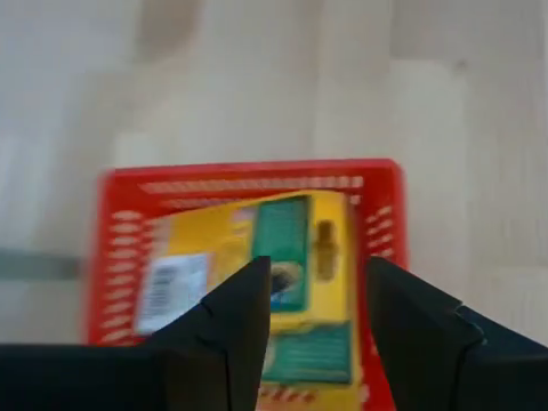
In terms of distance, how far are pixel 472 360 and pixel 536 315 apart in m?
0.187

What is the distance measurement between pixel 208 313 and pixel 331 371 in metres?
0.118

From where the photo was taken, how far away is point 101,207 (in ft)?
0.633

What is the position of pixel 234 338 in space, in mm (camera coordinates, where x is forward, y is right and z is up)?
(62, -7, -22)

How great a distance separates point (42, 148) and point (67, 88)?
0.050 meters

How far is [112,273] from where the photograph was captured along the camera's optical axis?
7.67 inches

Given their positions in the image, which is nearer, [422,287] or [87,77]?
[422,287]

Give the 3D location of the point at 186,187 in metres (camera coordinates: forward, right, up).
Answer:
(0.200, -0.047, 0.010)

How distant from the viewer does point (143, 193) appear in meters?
0.205

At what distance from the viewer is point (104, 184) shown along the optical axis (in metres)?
0.196

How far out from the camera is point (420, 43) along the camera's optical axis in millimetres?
244

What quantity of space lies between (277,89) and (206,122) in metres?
0.055

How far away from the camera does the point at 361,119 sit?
0.239m

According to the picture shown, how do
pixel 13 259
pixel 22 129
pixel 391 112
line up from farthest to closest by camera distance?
pixel 22 129 > pixel 13 259 > pixel 391 112

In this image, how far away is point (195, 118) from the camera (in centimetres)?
25.9

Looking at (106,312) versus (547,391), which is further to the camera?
(106,312)

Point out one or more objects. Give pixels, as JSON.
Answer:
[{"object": "red basket", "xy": [246, 251]}]

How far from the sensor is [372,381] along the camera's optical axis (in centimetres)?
17.3
